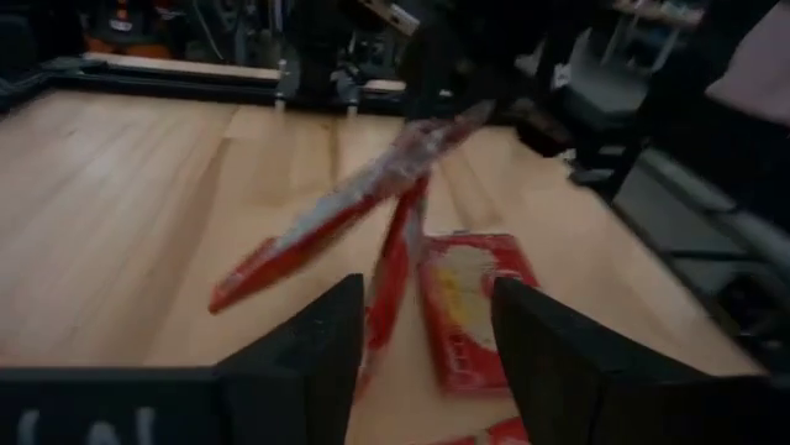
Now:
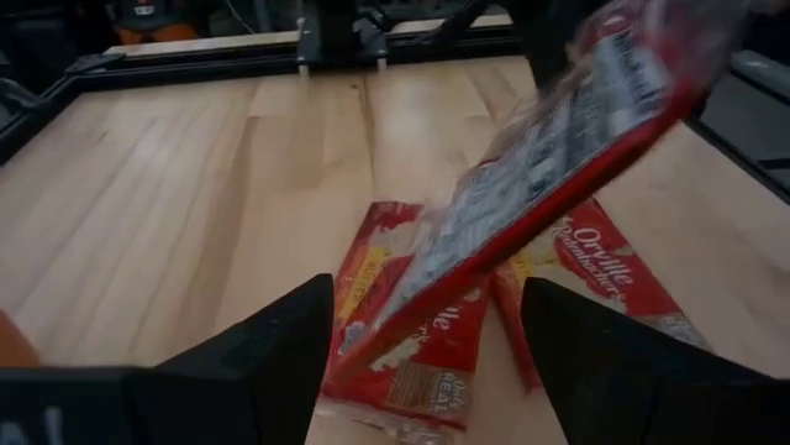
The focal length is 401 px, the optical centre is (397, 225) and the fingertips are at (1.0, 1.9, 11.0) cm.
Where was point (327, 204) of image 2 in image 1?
[288, 221]
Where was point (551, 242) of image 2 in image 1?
[478, 277]
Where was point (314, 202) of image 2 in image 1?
[276, 218]
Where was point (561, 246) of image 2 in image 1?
[486, 281]
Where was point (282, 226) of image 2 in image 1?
[243, 235]
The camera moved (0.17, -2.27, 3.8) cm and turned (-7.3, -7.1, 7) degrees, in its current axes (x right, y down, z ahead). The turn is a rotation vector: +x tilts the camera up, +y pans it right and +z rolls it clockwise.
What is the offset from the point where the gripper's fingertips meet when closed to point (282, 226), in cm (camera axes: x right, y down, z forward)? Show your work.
Same point in image 1: (243, 235)
Lens distortion: small
Without the rotation = (243, 235) rotated by (7.3, 7.1, -7) degrees = (297, 200)
Disparity in y = 200 − 226 = -26 px
Pixels from centre = 200 − 225 = -25 px
Depth = (focal length × move down − pixels from centre × move ahead) ÷ disparity = (401 × (-2.27) − (-25) × 3.8) ÷ (-26) = (-910.27 − (-95)) ÷ (-26) = -815.27 ÷ (-26) = 31.4 cm
Right of the camera = (x − centre x) × depth ÷ focal length = (282 − 397) × 31.4 ÷ 401 = -9.0 cm
Down from the camera = (y − centre y) × depth ÷ focal length = (226 − 225) × 31.4 ÷ 401 = 0.1 cm
Offset = (right, down, depth) − fingertips = (-9.0, 0.1, 31.4) − (1.0, 1.9, 11.0) = (-10.0, -1.8, 20.4) cm
Between the fingers? no
